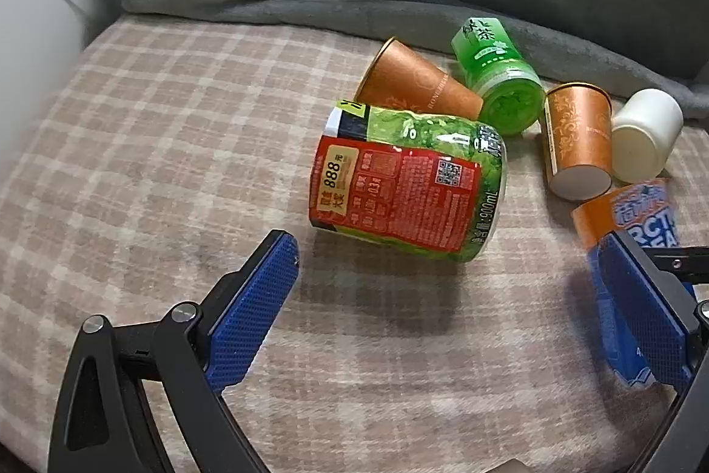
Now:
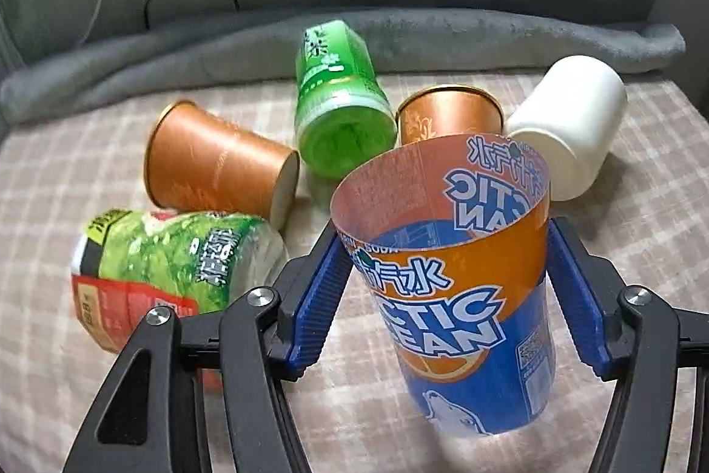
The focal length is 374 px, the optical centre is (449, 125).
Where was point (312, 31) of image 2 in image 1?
[476, 20]
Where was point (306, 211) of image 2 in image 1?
hidden
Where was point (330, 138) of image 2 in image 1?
[501, 100]
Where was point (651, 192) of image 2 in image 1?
[686, 198]
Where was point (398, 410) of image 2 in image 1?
[539, 296]
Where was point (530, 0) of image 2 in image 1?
[618, 43]
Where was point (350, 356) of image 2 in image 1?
[506, 253]
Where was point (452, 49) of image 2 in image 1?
[564, 65]
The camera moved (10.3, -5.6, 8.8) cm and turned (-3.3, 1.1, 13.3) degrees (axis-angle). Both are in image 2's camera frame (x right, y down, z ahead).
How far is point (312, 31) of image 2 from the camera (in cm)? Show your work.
In image 1: (476, 20)
Lens distortion: too large to triangulate
Estimated depth ≈ 27.7 cm
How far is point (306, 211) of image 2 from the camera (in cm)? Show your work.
In image 1: hidden, so can't triangulate
Estimated depth ≈ 22.4 cm
